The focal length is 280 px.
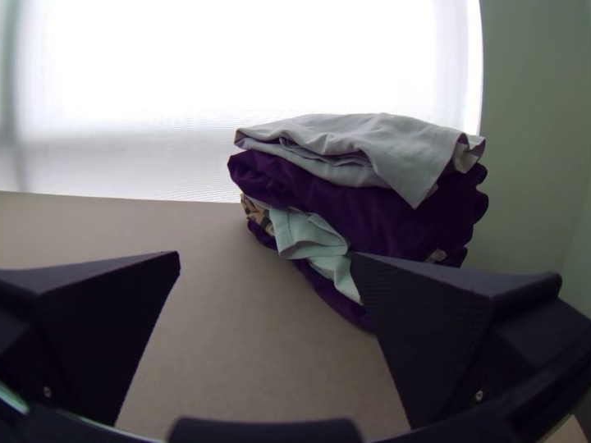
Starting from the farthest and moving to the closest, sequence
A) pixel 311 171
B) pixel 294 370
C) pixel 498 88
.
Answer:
pixel 498 88
pixel 311 171
pixel 294 370

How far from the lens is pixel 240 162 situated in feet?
1.273

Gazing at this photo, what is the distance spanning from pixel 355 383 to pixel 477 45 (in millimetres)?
824

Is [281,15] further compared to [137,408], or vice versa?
[281,15]

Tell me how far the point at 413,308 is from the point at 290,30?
628 mm

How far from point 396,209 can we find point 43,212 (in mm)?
654

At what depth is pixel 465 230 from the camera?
0.257 meters

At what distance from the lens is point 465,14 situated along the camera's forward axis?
52.0 centimetres

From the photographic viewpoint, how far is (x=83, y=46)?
445 mm

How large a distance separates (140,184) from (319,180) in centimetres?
51.6

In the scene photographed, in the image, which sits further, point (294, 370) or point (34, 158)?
point (34, 158)

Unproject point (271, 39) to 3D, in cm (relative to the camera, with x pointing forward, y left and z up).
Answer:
(52.1, 4.5, 39.4)

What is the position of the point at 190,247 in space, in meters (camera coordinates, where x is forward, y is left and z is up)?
(0.390, 0.151, -0.040)

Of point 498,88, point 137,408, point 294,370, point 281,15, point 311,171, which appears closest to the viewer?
point 137,408

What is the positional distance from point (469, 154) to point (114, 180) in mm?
731

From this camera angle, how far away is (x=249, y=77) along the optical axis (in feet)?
1.809

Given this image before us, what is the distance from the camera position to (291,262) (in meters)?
0.377

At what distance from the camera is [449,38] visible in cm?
55.1

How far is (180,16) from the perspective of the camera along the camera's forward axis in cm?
46.6

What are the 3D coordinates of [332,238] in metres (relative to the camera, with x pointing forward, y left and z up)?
(0.314, -0.041, -0.019)

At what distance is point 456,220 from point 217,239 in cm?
32.9

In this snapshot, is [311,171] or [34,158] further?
[34,158]

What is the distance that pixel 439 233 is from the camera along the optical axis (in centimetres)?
23.9
